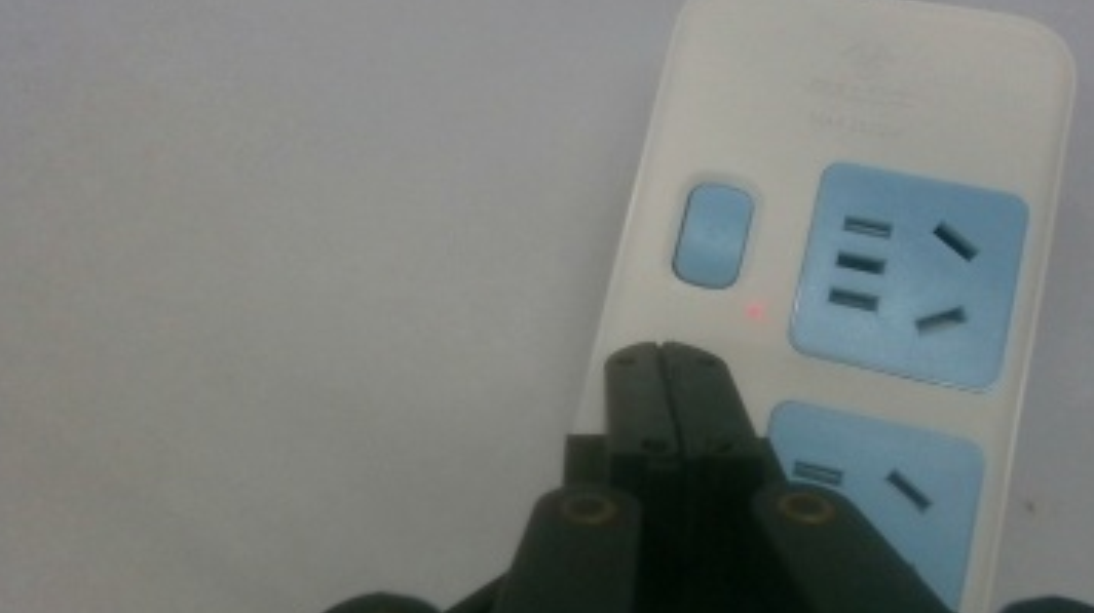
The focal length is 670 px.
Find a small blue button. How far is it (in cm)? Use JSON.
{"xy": [722, 207], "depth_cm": 11.8}
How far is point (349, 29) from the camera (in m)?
0.162
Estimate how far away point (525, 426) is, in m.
0.145
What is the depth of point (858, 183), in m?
0.116
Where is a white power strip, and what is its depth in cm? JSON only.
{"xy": [833, 251], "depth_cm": 11.4}
